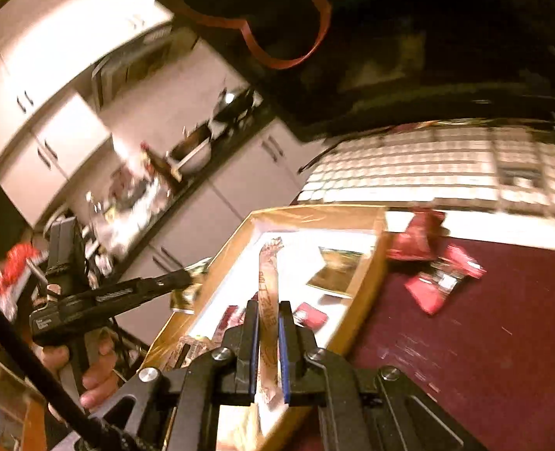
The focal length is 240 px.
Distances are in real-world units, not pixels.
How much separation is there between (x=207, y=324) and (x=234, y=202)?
0.841m

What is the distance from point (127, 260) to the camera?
2.733ft

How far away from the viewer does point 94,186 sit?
1060 mm

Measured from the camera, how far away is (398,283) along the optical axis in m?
0.197

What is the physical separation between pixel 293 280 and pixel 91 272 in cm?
99.6

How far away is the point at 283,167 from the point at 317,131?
2.774 feet

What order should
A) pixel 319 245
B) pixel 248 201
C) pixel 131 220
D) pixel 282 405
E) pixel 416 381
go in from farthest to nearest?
pixel 248 201
pixel 131 220
pixel 319 245
pixel 282 405
pixel 416 381

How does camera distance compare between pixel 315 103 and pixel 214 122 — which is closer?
pixel 315 103

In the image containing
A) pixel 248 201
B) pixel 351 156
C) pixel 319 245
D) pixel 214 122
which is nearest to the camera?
pixel 319 245

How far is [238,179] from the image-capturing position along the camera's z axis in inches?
43.49

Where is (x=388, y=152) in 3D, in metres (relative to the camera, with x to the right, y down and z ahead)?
(0.151, -0.102, 0.292)

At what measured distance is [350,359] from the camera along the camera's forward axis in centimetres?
17.1

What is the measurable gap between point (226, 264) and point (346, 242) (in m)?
0.181

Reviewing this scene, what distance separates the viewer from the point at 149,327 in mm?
891

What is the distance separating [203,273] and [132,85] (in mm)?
1557

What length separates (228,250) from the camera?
35.6 centimetres

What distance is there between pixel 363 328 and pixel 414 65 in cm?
30.9

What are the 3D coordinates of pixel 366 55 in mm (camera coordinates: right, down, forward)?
(118, -226, 241)

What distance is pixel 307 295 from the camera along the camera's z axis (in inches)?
9.80

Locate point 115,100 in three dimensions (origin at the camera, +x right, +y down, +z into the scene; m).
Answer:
(-0.991, -0.812, 1.093)

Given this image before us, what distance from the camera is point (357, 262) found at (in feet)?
0.721

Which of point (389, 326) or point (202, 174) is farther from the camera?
point (202, 174)

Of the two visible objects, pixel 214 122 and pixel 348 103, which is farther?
pixel 214 122
